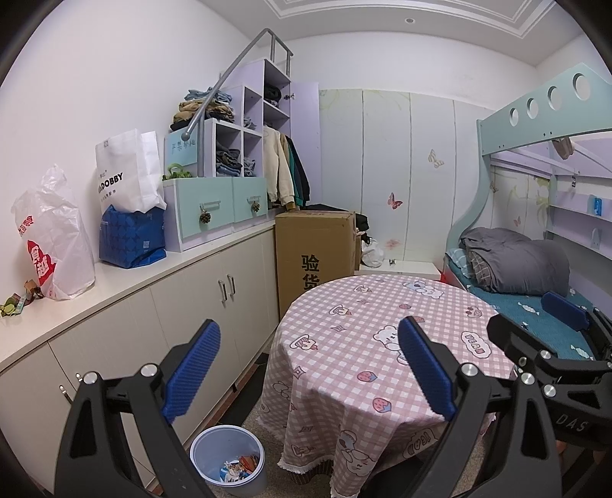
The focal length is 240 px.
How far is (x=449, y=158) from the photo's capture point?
5.032 ft

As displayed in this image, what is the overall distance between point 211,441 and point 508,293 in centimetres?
171.2

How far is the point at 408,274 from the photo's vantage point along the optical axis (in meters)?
1.61

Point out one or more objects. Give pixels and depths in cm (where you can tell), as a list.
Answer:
- white cabinet doors (199, 307): 81.4 cm
- pale blue round plastic bin (228, 456)
- pink checked cartoon cloth (383, 345): 41.8 cm

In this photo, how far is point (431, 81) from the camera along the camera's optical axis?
1.37 m

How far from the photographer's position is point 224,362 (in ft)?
3.20

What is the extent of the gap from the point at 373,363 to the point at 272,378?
0.26m

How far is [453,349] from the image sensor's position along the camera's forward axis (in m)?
0.37

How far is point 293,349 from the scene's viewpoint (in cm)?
41.6

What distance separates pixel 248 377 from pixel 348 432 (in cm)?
104.6

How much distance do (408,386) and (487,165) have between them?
1962mm

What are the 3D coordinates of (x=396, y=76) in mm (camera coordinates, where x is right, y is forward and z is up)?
(745, 1450, 1517)

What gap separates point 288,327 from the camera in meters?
0.49

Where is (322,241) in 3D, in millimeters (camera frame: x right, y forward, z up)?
(81, 1311, 83)

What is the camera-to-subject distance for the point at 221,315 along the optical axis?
0.95 metres

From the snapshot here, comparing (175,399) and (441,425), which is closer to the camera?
(175,399)

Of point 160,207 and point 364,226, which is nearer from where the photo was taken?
point 160,207
